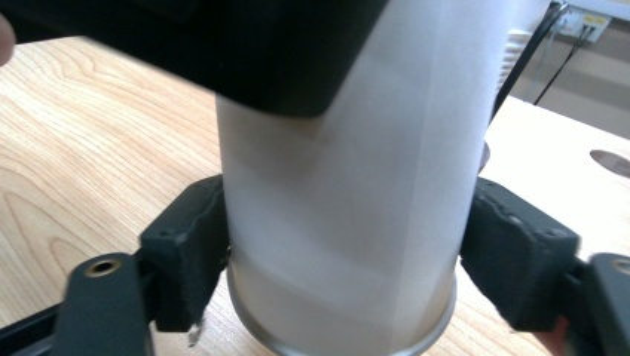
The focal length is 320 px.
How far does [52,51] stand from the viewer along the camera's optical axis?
32.4 centimetres

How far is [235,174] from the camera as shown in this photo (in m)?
0.07

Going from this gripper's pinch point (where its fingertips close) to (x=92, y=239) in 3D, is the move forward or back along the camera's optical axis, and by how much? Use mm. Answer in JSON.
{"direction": "forward", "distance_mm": 59}

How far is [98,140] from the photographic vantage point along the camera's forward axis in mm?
232

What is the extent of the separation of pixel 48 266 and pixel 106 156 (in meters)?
0.09

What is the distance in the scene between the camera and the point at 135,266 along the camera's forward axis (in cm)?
6.1

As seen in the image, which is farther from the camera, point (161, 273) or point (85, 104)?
point (85, 104)

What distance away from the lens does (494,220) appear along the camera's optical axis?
2.97 inches

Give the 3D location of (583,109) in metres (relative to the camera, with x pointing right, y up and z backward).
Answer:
(1.044, 0.267, -1.243)

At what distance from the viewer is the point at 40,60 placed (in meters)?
0.31

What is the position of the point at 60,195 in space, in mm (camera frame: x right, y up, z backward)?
(-150, -10, -190)

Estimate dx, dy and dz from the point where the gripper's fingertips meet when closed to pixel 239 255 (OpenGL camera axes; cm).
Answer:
(-2.7, -1.3, 3.4)

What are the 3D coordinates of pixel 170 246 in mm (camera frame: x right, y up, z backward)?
(-28, -14, -63)

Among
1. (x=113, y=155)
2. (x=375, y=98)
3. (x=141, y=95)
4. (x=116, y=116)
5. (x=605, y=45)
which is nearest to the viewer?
(x=375, y=98)

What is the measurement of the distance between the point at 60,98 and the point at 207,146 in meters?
0.14

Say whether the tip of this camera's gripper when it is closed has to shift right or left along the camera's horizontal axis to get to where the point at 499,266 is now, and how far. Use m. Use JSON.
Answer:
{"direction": "right", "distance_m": 0.034}

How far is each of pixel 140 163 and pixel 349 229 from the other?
204mm

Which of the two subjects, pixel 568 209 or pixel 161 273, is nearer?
pixel 161 273

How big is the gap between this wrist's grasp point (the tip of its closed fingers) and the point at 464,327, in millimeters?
112

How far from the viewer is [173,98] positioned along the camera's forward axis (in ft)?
0.96

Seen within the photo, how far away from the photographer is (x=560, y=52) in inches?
47.04

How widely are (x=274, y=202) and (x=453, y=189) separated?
0.04 m

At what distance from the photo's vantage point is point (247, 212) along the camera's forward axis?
0.07 meters

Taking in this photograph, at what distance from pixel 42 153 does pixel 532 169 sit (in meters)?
0.39

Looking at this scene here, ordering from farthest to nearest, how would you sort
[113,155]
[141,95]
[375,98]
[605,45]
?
[605,45] → [141,95] → [113,155] → [375,98]

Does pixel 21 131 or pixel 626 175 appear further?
pixel 626 175

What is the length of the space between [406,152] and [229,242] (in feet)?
0.17
